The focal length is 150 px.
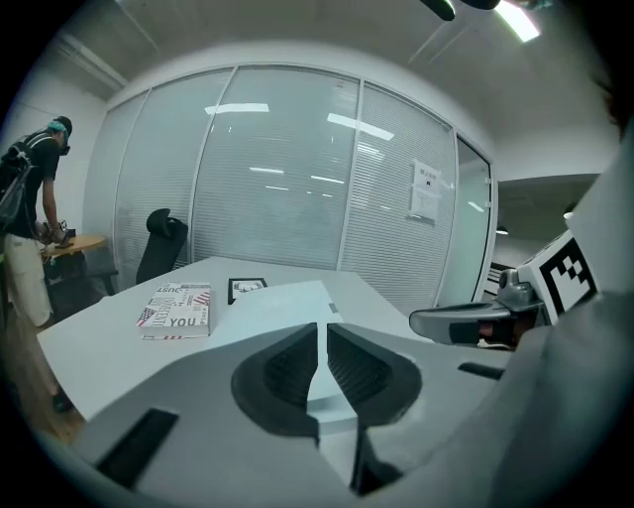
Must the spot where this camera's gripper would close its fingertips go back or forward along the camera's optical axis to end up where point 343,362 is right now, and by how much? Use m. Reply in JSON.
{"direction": "back", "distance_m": 0.025}

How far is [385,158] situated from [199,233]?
1.473 metres

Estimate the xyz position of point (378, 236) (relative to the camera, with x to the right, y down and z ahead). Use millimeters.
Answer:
(449, -112, 1063)

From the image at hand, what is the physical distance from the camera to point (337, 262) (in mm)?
1041

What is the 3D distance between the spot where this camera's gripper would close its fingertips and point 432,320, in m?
0.106

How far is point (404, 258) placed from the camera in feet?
3.692

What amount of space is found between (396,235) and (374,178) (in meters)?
0.466

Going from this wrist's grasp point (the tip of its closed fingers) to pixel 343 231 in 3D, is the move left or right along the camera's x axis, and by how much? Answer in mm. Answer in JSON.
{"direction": "right", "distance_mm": 161}

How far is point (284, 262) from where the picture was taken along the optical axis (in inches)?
39.35

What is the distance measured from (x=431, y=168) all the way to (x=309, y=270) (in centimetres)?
135.8

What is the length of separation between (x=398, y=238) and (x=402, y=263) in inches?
8.37

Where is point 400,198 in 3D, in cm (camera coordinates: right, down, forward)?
(63.6, -40.9, 103.8)

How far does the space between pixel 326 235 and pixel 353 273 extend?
12.80 inches

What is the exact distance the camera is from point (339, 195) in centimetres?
97.0

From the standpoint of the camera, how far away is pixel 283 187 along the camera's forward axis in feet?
2.999

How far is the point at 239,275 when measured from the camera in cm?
67.4

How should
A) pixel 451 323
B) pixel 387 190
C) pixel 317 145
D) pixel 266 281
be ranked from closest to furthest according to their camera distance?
1. pixel 451 323
2. pixel 266 281
3. pixel 317 145
4. pixel 387 190

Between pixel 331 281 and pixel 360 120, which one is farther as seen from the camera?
pixel 360 120

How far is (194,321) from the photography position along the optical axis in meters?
0.260

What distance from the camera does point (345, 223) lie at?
1003 millimetres

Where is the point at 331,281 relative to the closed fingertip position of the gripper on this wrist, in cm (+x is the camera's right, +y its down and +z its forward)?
(6.2, 10.8, 69.3)

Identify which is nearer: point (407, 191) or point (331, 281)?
point (331, 281)

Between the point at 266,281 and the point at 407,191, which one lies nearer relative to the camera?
the point at 266,281

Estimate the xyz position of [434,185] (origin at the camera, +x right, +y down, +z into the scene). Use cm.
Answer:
(101.9, -58.7, 105.7)

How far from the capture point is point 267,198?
3.000 ft

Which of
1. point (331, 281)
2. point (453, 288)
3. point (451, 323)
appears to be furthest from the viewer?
point (453, 288)

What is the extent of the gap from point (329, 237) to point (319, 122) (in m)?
0.833
